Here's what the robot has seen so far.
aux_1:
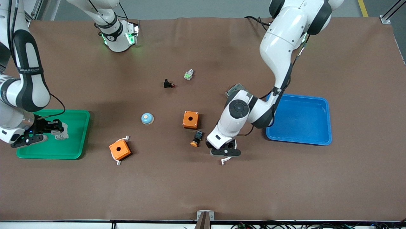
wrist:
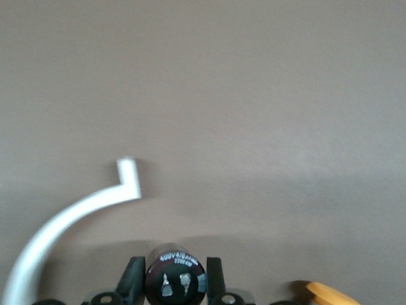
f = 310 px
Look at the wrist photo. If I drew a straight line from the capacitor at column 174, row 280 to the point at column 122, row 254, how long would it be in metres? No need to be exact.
0.09 m.
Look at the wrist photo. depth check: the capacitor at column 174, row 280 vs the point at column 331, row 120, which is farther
The point at column 331, row 120.
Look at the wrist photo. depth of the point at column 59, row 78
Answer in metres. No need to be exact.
0.22 m.
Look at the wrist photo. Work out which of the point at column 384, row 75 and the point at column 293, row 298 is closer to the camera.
The point at column 293, row 298.
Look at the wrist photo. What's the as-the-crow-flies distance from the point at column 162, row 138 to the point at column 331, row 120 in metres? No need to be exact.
0.13 m.
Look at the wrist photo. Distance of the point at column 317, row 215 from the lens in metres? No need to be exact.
0.24 m.
